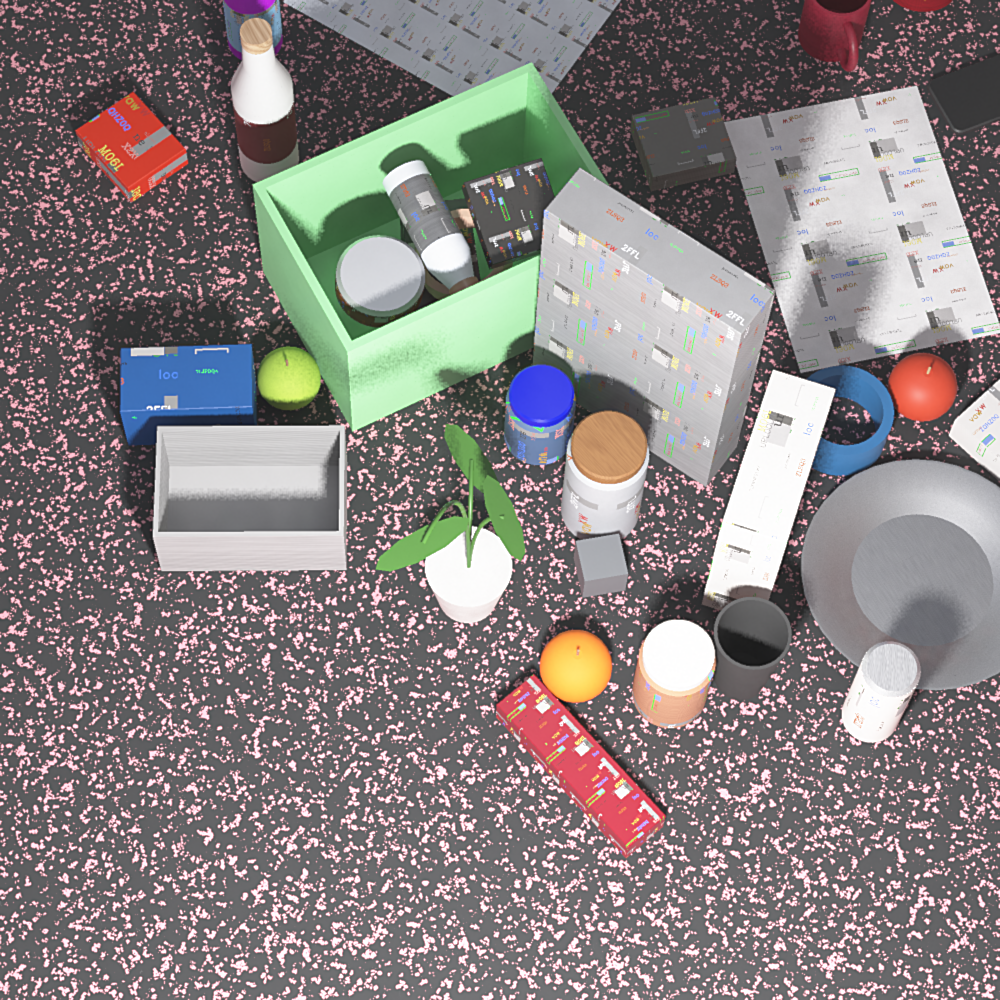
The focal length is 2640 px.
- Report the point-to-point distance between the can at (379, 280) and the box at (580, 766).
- 0.50 m
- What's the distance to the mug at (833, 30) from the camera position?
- 2.72 m
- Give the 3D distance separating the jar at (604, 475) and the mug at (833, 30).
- 0.61 m
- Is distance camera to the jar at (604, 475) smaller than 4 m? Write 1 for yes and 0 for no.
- 1
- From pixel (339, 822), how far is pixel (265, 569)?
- 0.26 m
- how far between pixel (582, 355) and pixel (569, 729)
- 0.36 m
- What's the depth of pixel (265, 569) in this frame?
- 2.52 m
